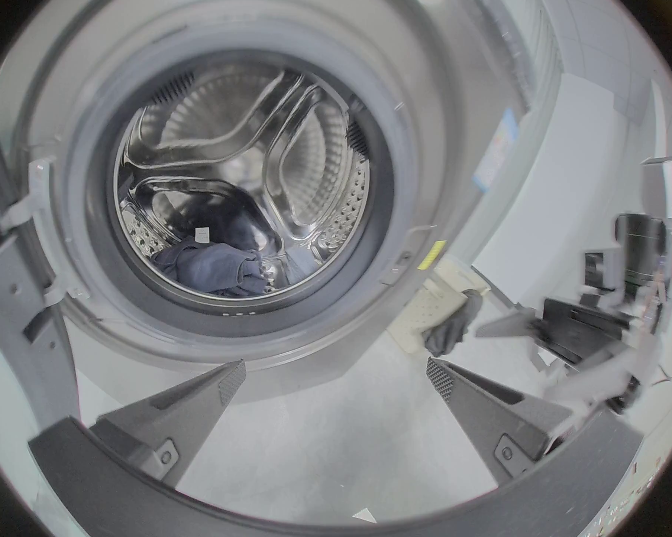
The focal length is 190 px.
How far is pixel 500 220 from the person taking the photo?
5.354 feet

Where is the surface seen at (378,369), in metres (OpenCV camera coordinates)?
(0.156, 0.369, 0.649)

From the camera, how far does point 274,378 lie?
34.8 cm

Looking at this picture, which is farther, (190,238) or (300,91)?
(190,238)

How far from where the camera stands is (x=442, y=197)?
8.39 inches

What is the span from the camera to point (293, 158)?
1.239 feet

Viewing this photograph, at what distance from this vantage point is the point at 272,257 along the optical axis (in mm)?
533

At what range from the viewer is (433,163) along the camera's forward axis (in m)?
0.176

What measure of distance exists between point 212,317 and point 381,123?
0.301 meters

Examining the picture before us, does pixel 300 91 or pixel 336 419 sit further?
pixel 336 419

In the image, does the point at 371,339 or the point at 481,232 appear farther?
the point at 481,232

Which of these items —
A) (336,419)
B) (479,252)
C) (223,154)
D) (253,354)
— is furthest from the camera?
(479,252)

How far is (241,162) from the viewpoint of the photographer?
0.331 metres

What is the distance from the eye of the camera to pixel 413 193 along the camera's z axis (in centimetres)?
19.1

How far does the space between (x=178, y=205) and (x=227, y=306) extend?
0.296 meters

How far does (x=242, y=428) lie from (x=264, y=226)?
1.677ft

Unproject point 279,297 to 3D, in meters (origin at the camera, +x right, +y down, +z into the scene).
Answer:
(-0.092, 0.048, 0.308)

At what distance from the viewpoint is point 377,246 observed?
9.32 inches

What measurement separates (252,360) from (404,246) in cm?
28.7

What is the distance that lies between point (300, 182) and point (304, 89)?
0.677 feet

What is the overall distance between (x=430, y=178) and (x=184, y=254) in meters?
0.409

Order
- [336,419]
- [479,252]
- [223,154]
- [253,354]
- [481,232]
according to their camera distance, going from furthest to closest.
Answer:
[479,252], [481,232], [336,419], [223,154], [253,354]

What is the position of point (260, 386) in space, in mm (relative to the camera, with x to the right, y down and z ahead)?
(-158, 252, 353)
